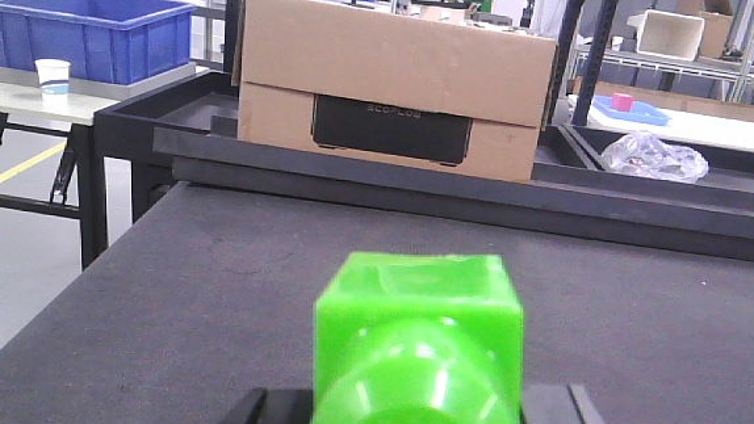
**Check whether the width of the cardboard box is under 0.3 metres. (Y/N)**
Y

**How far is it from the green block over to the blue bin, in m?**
Roughly 1.57 metres.

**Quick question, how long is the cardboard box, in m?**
around 0.45 metres

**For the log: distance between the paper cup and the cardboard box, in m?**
I'd say 0.87 metres.

